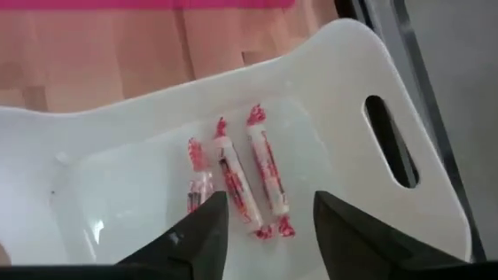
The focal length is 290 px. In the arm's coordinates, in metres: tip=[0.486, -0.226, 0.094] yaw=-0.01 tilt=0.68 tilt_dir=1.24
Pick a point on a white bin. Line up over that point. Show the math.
White bin: pixel (393, 80)
Going straight down, the gripper lands at: (236, 221)
Offset right in the picture ≈ 0.069 m
Offset up in the picture ≈ 0.070 m
Picture right, in the arm's axes = (cos(yaw), sin(yaw)) = (cos(-0.01), sin(-0.01)) = (1.000, -0.010)
Picture up, in the arm's axes = (-sin(yaw), cos(yaw)) = (0.010, 1.000)
Move = offset right * picture right + offset up * picture up = 0.069 * (1.000, -0.010) + 0.070 * (0.010, 1.000) = (0.070, 0.069) m
Goal = tip + move = (0.486, -0.226) + (0.070, 0.069) = (0.556, -0.157) m
Length of the move = sqrt(0.070^2 + 0.069^2) = 0.098 m
Lined up before moving (within 0.02 m)? 0.098 >= 0.02, so no
